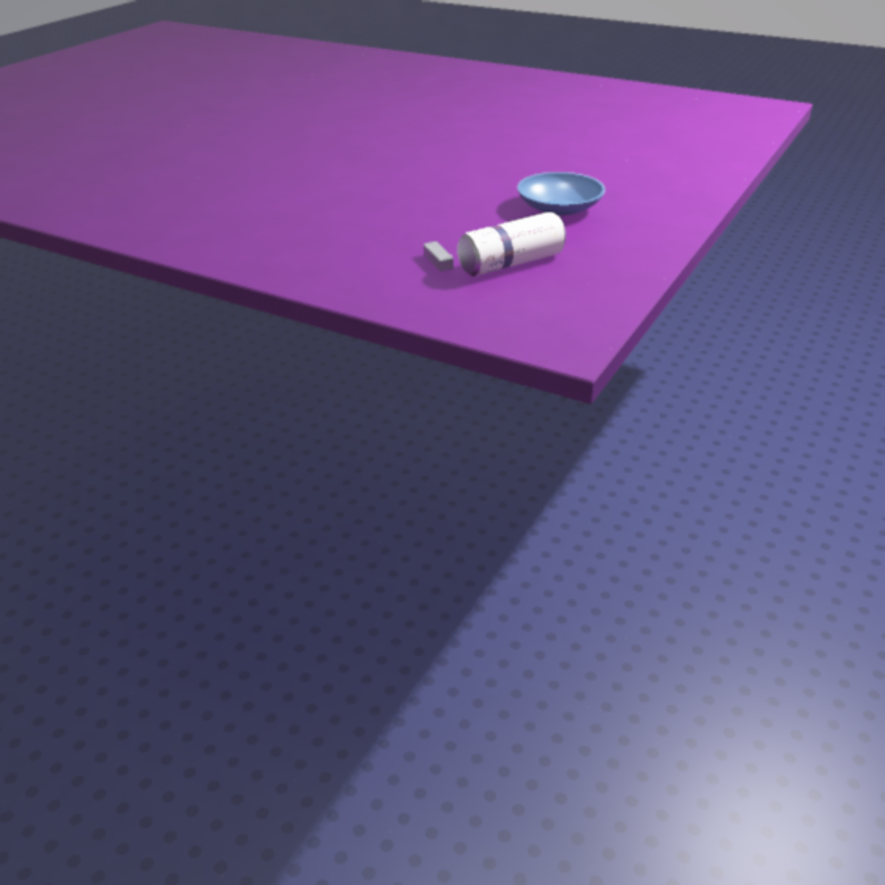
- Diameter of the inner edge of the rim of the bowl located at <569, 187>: 117 mm
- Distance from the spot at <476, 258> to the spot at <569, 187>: 311 mm
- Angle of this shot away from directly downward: 54 degrees
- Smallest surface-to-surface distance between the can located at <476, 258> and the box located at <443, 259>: 6 mm
